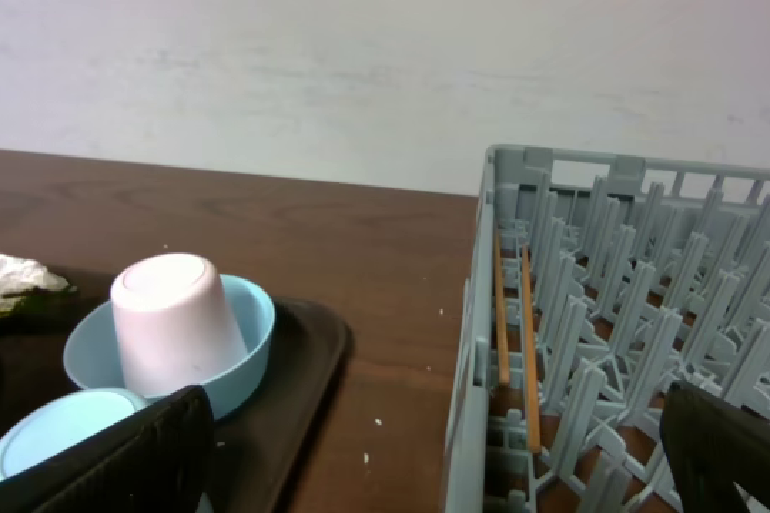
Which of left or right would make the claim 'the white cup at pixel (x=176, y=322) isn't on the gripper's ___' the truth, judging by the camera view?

Right

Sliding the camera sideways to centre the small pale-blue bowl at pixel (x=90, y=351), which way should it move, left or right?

Left

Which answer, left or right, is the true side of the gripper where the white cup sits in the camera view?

Left

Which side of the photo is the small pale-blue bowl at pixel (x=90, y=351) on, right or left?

Left

